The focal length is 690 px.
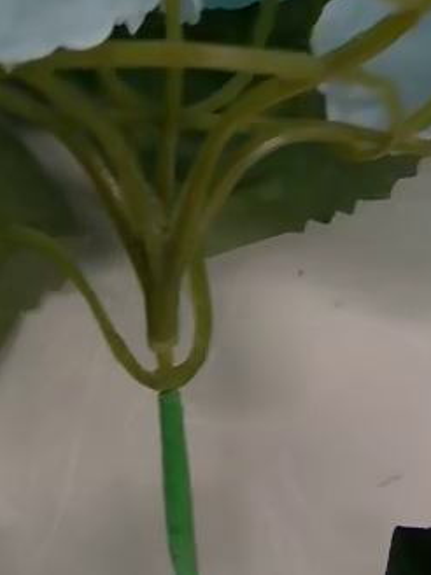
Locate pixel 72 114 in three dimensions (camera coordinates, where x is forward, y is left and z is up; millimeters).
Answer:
(109, 23, 28)

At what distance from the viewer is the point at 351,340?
5.18 inches

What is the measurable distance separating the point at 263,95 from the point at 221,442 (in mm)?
62

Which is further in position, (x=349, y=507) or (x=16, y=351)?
(x=349, y=507)

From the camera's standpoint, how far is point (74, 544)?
12.5 cm

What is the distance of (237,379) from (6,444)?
4.2 cm

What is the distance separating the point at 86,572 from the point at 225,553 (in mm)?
26

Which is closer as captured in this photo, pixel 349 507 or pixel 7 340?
pixel 7 340

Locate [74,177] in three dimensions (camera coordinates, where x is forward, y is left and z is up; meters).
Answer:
(0.114, 0.024, 0.019)

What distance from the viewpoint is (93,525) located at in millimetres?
126

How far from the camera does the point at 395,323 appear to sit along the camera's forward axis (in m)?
0.13

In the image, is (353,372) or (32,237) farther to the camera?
(353,372)

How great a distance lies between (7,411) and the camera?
0.12 meters

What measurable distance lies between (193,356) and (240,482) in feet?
0.09

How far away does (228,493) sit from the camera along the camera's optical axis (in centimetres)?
13.2

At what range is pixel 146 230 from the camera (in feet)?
0.38

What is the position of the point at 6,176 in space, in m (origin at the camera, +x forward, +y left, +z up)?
(0.112, 0.035, 0.019)

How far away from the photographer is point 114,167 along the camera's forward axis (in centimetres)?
11.3

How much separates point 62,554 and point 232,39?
0.309 feet

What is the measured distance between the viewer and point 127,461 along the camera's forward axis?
12.4 centimetres
